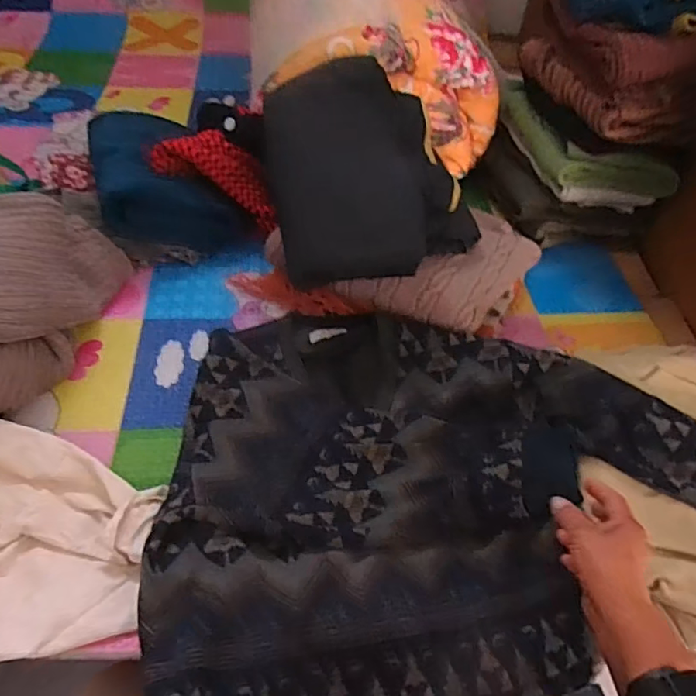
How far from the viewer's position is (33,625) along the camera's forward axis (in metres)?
0.486

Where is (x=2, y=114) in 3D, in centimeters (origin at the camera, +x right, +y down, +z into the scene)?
(-74.8, -50.6, 117.2)

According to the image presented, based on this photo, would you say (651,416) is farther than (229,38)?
No

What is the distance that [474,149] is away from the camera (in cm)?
102.6

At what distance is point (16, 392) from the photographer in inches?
25.21

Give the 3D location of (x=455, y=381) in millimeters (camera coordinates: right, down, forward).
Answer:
(141, 44, 710)

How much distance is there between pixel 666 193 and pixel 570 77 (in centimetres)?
24.6

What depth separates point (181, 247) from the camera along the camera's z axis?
2.857 feet

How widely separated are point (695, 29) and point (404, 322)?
51.5 centimetres

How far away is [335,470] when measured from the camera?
2.076 ft

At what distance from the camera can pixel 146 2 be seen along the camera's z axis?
153.3 cm

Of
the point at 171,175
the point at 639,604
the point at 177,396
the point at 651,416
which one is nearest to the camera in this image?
the point at 639,604

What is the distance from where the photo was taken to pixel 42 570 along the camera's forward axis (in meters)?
0.538

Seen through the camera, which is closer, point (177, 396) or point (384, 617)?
point (384, 617)

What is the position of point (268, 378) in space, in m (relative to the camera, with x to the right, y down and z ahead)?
(-0.104, 0.040, 0.707)

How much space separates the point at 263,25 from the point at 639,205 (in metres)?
0.774

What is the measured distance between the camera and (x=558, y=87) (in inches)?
34.22

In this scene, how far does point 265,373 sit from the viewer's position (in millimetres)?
709

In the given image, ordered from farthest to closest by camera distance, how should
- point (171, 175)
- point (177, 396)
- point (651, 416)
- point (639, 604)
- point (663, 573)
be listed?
point (171, 175) → point (177, 396) → point (651, 416) → point (663, 573) → point (639, 604)

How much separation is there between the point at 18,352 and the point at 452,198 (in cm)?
58.3

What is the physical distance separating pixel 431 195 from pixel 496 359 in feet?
0.776

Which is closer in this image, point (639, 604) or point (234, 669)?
point (639, 604)

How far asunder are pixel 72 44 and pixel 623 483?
1.615 m
